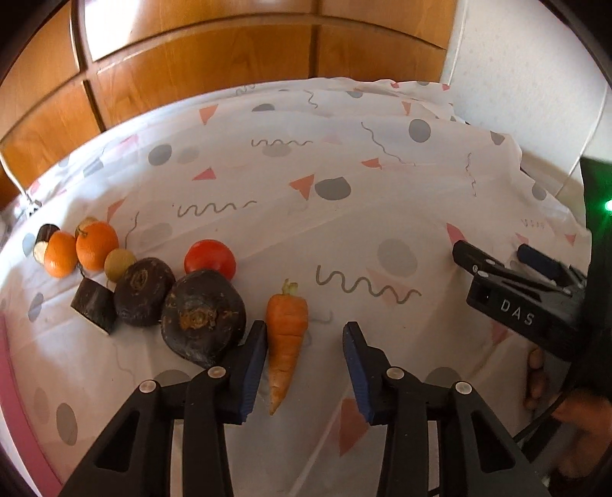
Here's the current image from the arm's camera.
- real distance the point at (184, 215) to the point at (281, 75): 34 centimetres
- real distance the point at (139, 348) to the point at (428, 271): 20 centimetres
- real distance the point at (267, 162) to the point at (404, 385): 21 centimetres
